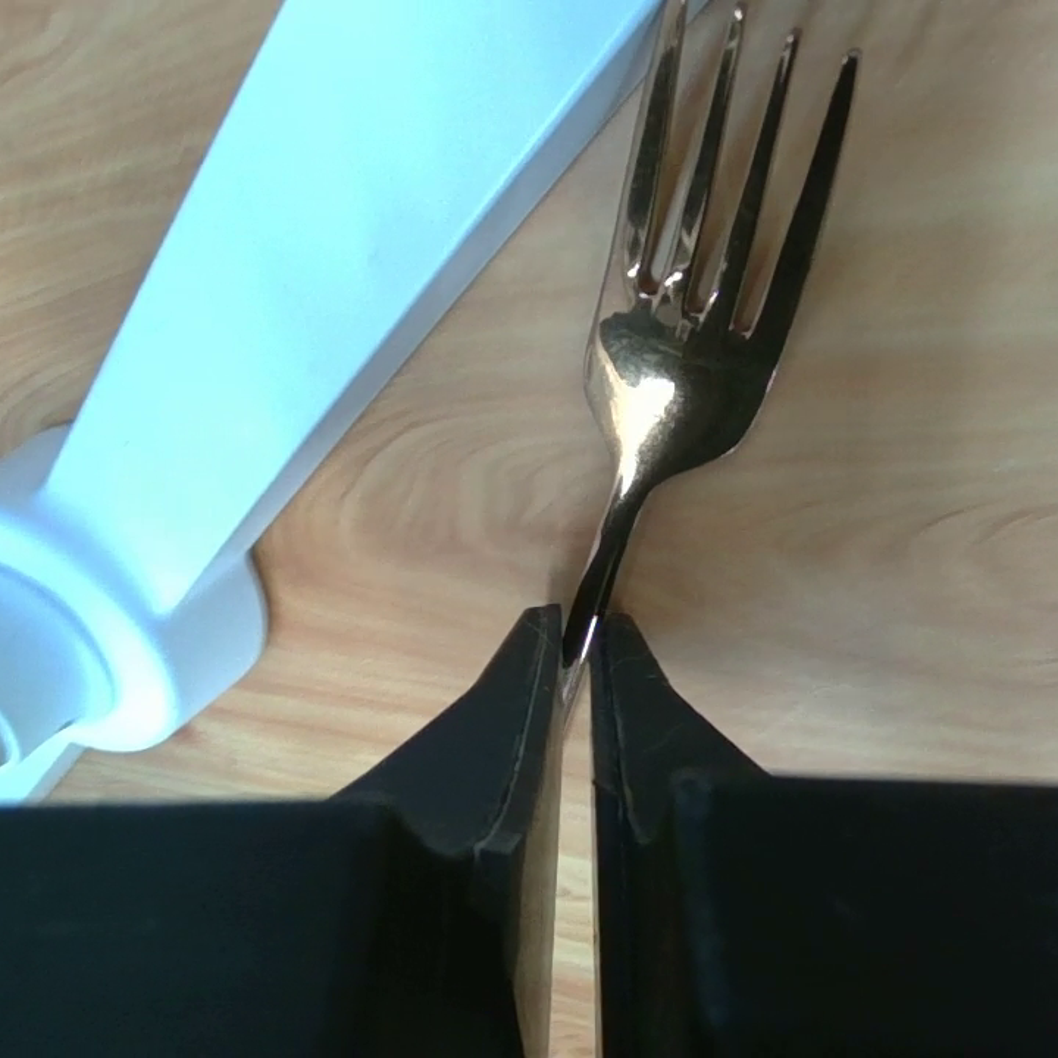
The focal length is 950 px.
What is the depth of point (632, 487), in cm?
12.6
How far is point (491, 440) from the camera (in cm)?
13.8
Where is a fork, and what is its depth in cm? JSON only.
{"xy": [682, 357], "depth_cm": 11.4}
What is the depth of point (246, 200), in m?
0.107
